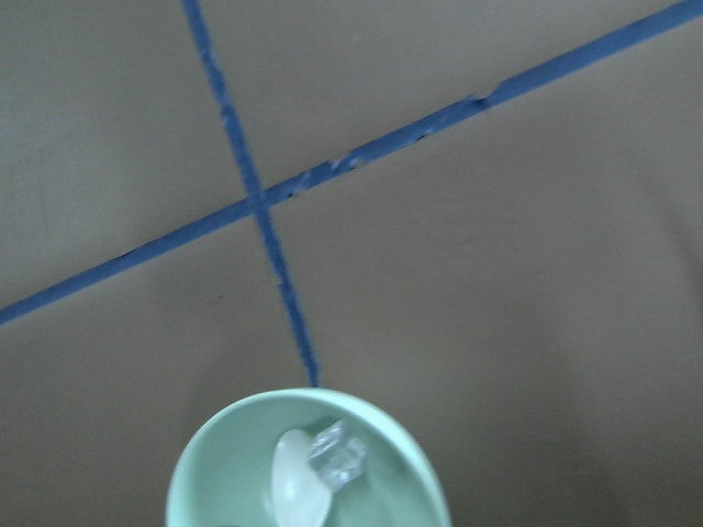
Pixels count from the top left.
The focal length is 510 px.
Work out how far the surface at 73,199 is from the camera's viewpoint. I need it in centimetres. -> 32.7 centimetres
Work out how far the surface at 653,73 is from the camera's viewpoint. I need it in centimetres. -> 23.0 centimetres
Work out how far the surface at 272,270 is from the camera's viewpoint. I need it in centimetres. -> 28.8 centimetres
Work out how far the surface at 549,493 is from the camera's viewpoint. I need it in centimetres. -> 24.8 centimetres
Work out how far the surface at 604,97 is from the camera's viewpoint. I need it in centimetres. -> 23.6 centimetres
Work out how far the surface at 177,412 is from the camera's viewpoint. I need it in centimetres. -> 30.9 centimetres
